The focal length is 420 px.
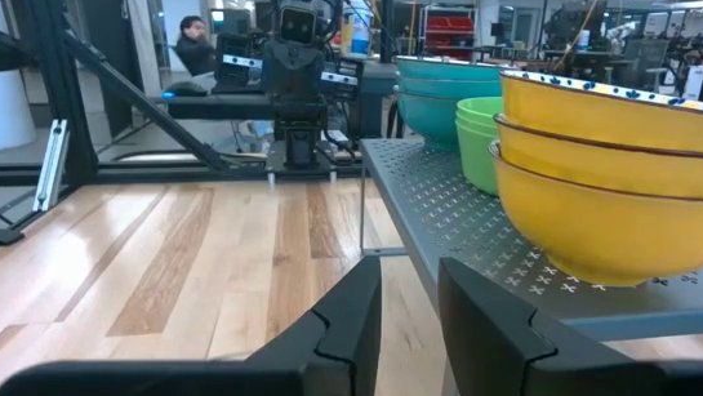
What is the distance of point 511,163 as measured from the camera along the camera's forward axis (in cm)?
18.6

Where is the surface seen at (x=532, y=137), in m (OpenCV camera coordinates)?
(0.076, -0.025, 0.172)

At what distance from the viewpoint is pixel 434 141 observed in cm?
41.1

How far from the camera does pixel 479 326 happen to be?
75mm

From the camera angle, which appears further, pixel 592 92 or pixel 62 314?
pixel 62 314

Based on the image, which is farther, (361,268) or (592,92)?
(592,92)

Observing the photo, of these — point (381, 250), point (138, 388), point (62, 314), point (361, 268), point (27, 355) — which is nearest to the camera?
point (138, 388)

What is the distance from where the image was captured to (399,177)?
0.34 m

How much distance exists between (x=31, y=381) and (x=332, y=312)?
0.04m

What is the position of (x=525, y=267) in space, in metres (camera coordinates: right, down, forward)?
(0.086, 0.034, 0.201)

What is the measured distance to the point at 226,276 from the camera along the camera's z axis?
44.8 cm

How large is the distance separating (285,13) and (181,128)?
0.29 meters

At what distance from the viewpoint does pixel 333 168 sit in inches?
29.81

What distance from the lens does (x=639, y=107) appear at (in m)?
0.14

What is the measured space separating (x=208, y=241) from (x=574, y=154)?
17.86 inches

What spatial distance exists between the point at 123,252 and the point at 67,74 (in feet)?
1.13

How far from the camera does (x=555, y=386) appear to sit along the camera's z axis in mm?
50

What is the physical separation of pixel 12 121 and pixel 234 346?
3124mm

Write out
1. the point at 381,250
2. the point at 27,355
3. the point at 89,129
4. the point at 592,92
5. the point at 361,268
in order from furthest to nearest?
the point at 89,129 > the point at 381,250 > the point at 27,355 > the point at 592,92 > the point at 361,268

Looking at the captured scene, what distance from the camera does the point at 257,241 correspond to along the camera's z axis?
52.3 centimetres

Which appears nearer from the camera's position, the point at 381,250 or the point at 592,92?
the point at 592,92

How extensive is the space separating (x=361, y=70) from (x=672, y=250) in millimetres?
473

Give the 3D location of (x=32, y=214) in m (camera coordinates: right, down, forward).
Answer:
(-0.442, 0.023, 0.592)
